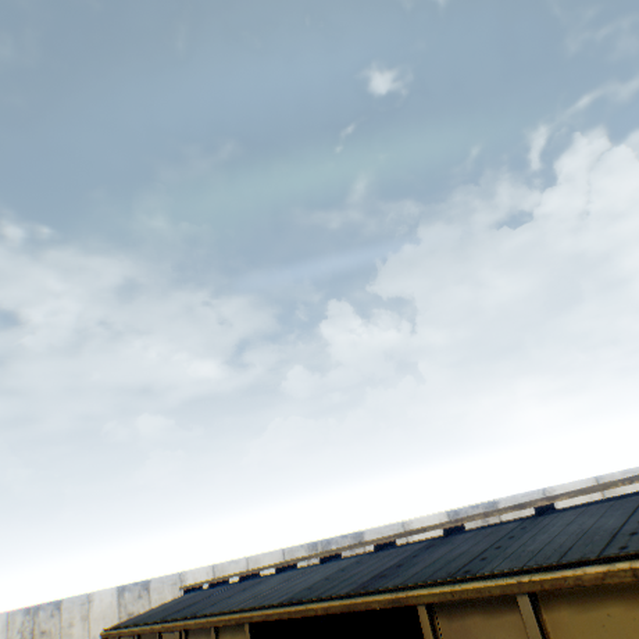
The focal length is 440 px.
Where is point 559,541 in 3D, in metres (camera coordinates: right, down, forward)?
(1.74, 1.60, 3.07)

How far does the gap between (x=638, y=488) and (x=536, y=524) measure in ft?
27.2

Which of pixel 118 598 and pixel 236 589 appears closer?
pixel 236 589

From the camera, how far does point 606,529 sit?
290 centimetres

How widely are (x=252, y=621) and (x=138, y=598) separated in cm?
1203

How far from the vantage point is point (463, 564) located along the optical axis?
11.2ft

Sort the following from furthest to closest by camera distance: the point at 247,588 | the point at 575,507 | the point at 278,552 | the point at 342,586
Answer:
the point at 278,552 > the point at 247,588 > the point at 342,586 > the point at 575,507

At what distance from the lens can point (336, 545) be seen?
12.3m

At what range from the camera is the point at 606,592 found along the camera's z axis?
242 centimetres

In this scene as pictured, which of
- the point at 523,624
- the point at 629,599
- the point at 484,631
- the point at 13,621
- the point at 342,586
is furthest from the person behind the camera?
the point at 13,621

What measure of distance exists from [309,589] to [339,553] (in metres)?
1.88

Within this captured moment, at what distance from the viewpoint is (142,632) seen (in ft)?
23.1

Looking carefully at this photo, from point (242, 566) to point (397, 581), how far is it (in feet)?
37.0

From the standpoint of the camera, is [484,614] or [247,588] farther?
[247,588]

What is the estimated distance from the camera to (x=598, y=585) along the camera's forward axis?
2.46m

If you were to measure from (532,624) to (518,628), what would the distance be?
15 centimetres

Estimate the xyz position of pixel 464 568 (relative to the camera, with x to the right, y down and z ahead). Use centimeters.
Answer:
(112, 189, 330)

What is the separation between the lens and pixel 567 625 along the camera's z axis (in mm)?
2557

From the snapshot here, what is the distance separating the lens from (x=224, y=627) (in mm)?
5453

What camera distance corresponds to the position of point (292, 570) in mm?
6807

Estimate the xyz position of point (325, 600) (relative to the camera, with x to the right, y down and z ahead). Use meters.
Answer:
(0.09, 2.59, 4.13)

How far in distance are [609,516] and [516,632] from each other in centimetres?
115
